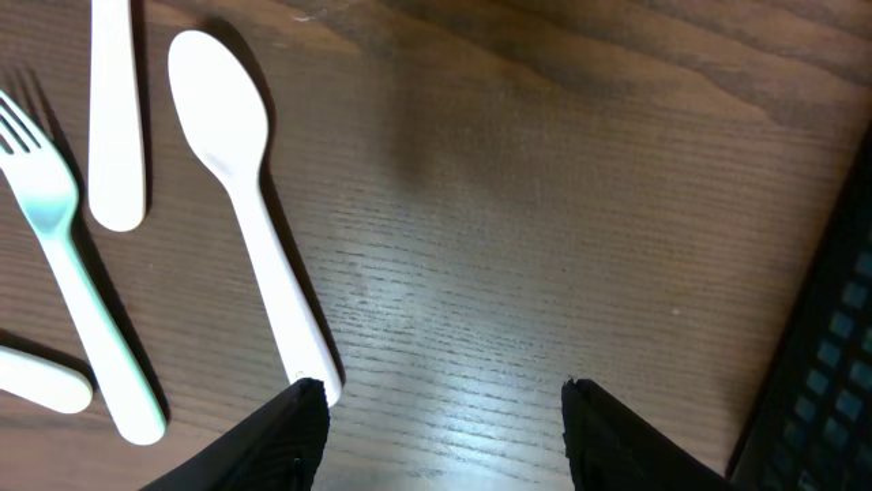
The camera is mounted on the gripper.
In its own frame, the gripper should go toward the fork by 16.2 cm left and 2.3 cm up.
